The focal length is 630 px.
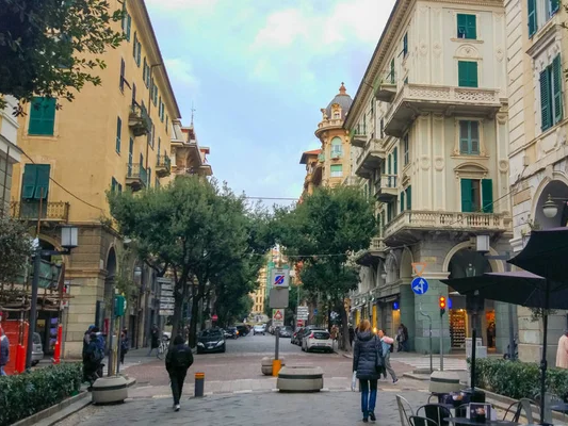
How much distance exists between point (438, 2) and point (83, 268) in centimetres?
2433

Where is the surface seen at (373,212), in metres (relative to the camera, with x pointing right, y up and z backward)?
(5.85, 0.03, -41.34)

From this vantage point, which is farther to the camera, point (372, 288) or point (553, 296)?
point (372, 288)

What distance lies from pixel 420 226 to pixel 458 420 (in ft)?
87.7

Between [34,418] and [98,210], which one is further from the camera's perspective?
[98,210]

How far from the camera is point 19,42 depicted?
307 inches

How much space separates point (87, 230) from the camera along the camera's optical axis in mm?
30967

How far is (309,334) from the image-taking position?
130ft

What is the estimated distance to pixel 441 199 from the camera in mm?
34768

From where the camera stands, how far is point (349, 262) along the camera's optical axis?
49.6 m

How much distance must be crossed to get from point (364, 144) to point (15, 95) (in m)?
41.5

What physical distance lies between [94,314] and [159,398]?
633 inches

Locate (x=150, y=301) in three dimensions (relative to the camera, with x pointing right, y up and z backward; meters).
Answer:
(-10.35, -6.92, -49.45)

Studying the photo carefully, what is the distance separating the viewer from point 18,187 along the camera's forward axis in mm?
30287

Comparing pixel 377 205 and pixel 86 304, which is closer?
pixel 86 304

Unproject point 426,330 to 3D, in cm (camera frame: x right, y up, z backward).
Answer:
(767, -632, -3397)

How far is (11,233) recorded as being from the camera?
9.96 m

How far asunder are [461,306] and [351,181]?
25.2 m

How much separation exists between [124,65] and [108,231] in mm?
9310

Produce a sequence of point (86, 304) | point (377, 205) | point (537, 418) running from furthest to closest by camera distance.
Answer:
point (377, 205) → point (86, 304) → point (537, 418)

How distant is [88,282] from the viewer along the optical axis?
100 feet

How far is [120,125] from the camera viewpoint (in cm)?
3462

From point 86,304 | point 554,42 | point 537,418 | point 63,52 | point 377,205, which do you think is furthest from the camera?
point 377,205
